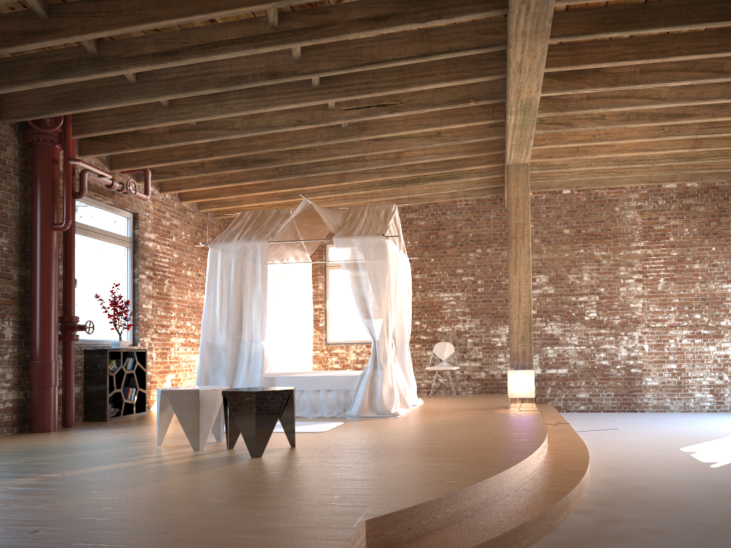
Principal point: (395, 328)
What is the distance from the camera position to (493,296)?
10635 millimetres

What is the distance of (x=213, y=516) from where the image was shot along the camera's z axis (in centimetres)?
298

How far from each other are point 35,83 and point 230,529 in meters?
4.73

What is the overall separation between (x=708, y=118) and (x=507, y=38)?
3307mm

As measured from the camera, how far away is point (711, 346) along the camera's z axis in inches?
396

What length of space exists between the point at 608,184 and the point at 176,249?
22.8ft

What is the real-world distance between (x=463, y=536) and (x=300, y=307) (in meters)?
6.64

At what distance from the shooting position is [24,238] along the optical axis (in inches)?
255

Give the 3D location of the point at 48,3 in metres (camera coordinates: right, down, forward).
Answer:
(-2.65, -2.46, 4.78)

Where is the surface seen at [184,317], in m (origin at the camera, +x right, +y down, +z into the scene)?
(-3.28, -0.17, 9.73)

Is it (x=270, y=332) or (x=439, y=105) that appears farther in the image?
(x=270, y=332)

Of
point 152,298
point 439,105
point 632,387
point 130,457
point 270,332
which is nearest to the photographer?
point 130,457

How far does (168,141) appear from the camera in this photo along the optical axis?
7.16 meters

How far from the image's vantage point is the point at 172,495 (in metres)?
3.43

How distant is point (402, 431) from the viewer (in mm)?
5971

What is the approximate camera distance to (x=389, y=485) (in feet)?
11.8

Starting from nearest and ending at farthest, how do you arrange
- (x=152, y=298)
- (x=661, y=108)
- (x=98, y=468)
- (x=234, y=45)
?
1. (x=98, y=468)
2. (x=234, y=45)
3. (x=661, y=108)
4. (x=152, y=298)

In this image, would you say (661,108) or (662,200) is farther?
(662,200)

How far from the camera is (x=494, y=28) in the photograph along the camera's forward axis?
213 inches

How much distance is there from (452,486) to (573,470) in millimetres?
1615

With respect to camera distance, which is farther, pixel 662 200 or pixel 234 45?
pixel 662 200

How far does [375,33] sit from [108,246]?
15.7ft

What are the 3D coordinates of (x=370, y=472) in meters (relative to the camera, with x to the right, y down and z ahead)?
(-0.16, 0.91, 4.00)
